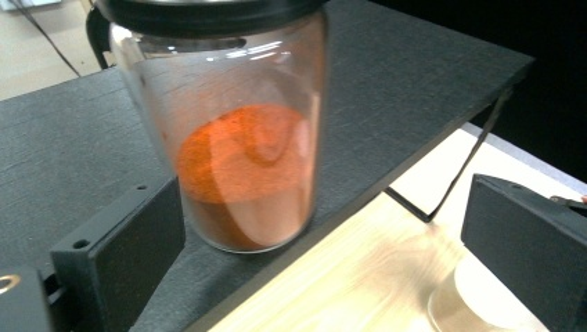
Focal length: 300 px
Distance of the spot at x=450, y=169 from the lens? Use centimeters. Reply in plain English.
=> The spot at x=450, y=169 appears at a camera distance of 42.5 cm.
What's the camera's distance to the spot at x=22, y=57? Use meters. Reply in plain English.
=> The distance from the camera to the spot at x=22, y=57 is 1.821 m.
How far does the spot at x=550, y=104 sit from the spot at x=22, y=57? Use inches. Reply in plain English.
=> The segment joining the spot at x=22, y=57 and the spot at x=550, y=104 has a length of 99.2 in.
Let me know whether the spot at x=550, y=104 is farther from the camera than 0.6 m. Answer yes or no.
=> No.
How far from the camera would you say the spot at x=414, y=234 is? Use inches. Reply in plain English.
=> The range from the camera to the spot at x=414, y=234 is 14.1 in.
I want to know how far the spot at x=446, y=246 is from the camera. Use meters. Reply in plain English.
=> In this image, the depth of the spot at x=446, y=246 is roughly 0.346 m.
